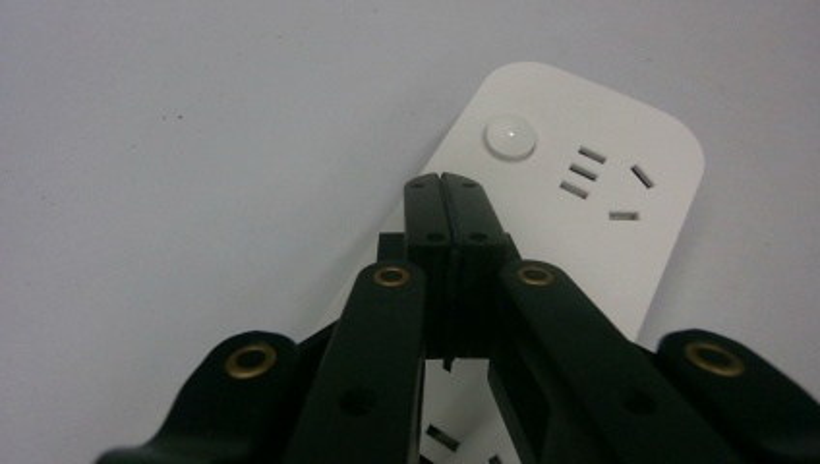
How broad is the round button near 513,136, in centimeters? 1.5 centimeters
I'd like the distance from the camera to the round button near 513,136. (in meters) 0.123 meters
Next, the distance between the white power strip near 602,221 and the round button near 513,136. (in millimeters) 35 millimeters
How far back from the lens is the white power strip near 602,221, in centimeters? 11.3 centimeters
